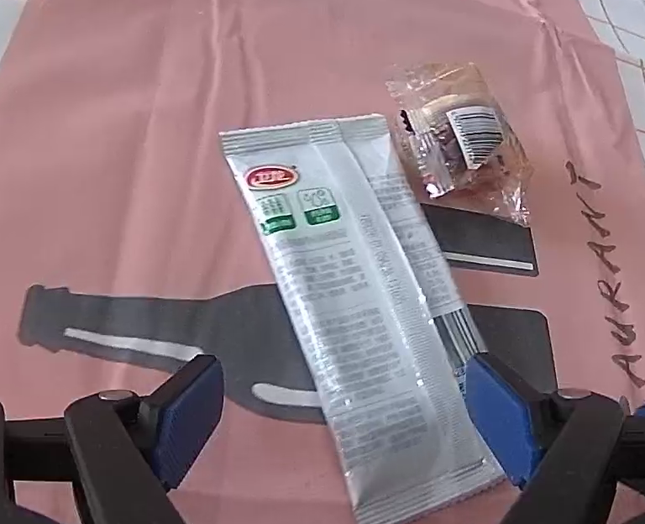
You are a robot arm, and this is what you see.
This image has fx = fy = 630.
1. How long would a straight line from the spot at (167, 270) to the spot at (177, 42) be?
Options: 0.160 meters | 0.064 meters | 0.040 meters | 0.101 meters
0.101 meters
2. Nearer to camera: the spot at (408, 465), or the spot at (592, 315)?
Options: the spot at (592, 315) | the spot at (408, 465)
the spot at (408, 465)
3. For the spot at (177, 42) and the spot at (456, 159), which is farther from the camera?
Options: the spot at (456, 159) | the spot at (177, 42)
the spot at (177, 42)
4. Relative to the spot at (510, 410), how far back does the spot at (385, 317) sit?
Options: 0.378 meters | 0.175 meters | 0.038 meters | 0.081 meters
0.081 meters
